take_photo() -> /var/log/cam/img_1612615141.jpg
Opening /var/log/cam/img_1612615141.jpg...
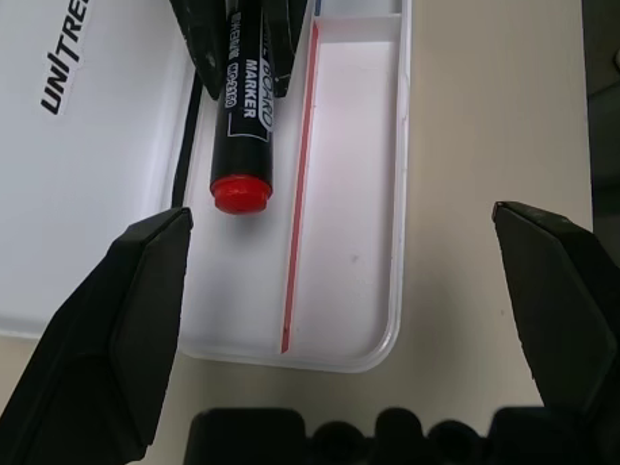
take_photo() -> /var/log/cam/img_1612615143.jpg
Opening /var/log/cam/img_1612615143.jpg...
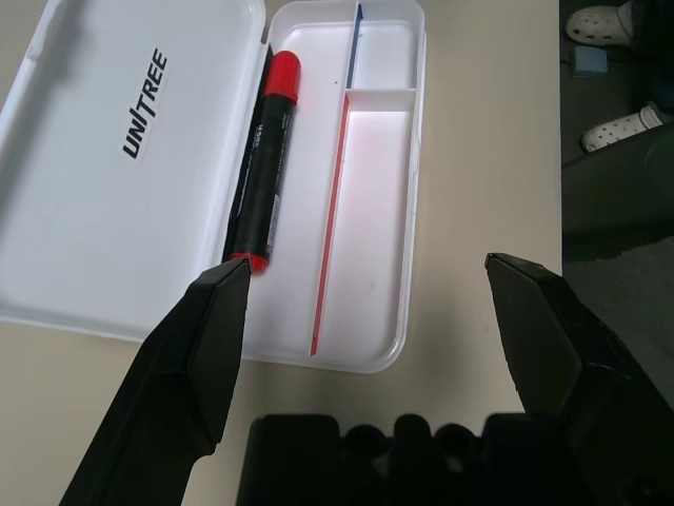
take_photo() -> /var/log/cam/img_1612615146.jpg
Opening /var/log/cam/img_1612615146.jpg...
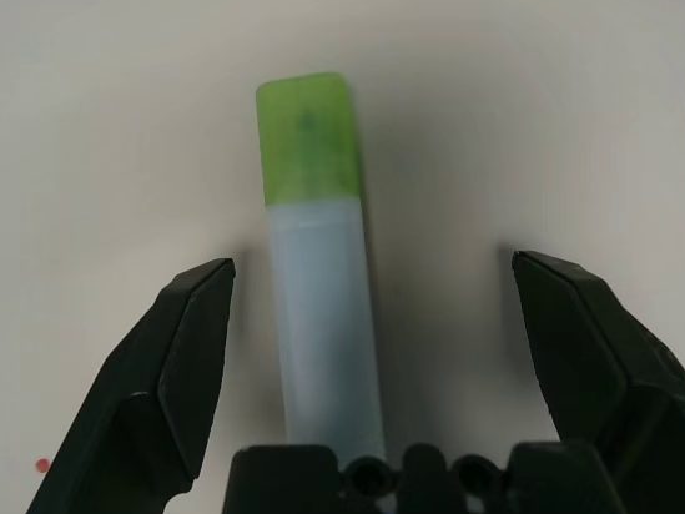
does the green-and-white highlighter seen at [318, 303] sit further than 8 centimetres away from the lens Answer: yep
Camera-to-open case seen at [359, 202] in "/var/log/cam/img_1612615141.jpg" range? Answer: 20.5 centimetres
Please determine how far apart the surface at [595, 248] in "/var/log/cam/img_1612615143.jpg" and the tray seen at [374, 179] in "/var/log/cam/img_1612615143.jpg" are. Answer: 26.7 centimetres
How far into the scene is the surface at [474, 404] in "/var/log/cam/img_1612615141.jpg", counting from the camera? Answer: 17.9 centimetres
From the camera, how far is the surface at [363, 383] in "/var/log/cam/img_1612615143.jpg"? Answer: 17.8 centimetres
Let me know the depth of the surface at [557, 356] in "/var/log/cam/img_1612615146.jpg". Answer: 10.1 centimetres
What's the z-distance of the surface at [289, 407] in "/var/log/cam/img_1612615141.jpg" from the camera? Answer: 18.5 centimetres
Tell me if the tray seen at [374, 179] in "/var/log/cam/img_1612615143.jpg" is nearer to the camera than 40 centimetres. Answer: yep
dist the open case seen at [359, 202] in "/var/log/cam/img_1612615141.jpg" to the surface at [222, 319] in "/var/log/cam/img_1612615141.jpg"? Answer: 6.7 centimetres
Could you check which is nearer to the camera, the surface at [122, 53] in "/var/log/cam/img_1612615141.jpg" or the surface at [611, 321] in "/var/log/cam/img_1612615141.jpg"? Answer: the surface at [611, 321] in "/var/log/cam/img_1612615141.jpg"
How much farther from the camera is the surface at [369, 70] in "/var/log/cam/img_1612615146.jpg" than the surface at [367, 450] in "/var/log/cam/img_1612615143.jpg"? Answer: 7.1 centimetres
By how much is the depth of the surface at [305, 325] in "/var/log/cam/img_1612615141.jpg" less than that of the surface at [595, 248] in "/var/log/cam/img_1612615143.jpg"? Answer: 17.8 centimetres
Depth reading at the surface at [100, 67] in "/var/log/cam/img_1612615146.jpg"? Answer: 14.5 centimetres
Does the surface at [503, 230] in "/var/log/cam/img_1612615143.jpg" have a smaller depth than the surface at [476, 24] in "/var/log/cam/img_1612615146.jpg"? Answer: nope
